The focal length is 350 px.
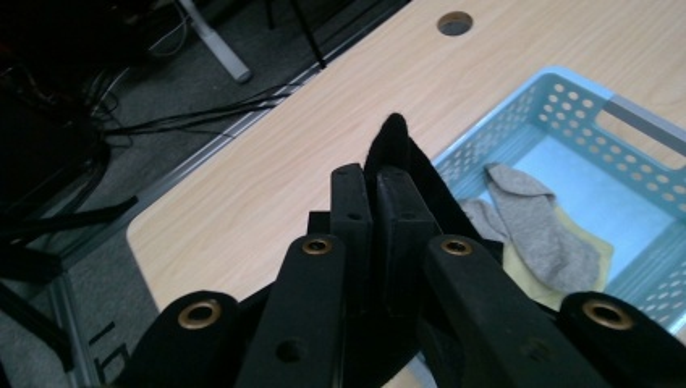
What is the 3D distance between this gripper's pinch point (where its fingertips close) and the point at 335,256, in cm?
4.1

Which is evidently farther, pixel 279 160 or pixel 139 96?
pixel 139 96

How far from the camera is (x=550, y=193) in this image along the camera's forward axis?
358mm

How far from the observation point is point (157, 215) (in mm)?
484

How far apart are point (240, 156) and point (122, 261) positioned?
1.01 m

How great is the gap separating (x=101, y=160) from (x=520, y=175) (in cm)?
163.7

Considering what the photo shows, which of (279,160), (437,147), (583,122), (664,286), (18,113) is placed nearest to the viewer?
(664,286)

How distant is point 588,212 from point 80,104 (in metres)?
1.90

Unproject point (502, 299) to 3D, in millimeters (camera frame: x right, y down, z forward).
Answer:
(28, 18, 61)

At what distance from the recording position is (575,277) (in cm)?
31.1

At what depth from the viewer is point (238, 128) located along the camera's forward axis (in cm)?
137.3

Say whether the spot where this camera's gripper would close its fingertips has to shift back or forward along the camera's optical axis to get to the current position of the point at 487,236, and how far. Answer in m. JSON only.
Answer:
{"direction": "forward", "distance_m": 0.249}

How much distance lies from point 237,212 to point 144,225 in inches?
5.50

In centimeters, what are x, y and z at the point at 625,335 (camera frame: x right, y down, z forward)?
(4.5, 2.3, 5.6)

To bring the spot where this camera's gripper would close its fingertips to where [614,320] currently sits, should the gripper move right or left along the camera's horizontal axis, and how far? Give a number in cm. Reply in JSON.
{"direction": "right", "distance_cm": 3.7}

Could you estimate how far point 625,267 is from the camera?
33.2 centimetres

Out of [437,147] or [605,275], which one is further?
[437,147]

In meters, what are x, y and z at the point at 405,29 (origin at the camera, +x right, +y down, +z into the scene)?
(0.092, -0.243, 0.517)

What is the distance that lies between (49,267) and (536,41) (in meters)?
1.59

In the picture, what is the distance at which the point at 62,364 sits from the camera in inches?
42.86

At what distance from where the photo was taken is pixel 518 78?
442 mm

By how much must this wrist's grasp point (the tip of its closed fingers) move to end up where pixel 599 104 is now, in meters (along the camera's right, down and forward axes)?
(0.229, -0.086, 0.213)

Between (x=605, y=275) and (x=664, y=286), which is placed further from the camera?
(x=605, y=275)

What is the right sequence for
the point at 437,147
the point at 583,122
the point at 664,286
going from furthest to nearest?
the point at 437,147
the point at 583,122
the point at 664,286

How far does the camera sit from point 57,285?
123.7 centimetres

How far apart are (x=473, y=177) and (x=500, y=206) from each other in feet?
0.15

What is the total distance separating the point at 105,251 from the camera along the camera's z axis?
4.145ft
